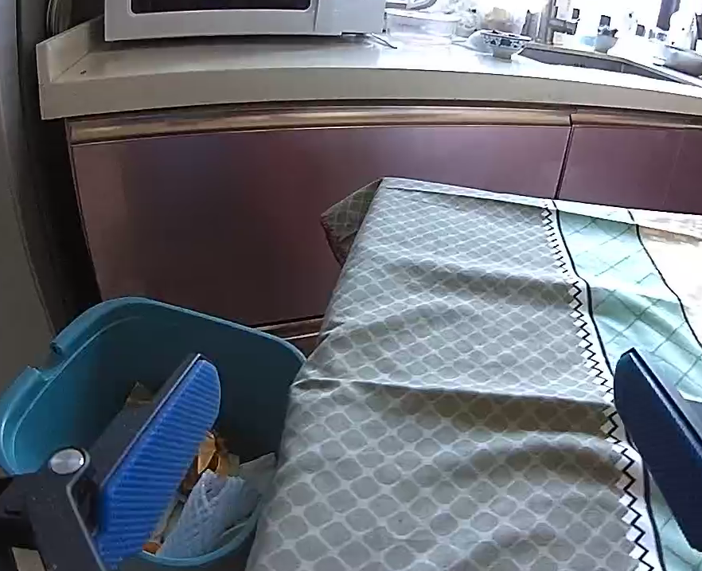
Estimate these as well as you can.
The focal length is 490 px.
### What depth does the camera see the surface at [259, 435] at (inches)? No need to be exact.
16 inches.

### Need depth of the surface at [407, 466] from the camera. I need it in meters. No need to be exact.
0.21 meters, roughly.

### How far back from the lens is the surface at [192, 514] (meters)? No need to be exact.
Looks like 0.32 meters.

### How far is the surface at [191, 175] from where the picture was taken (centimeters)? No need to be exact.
That's 56 centimeters.

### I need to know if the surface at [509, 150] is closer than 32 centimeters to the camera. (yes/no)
No

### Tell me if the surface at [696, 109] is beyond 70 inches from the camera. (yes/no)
No

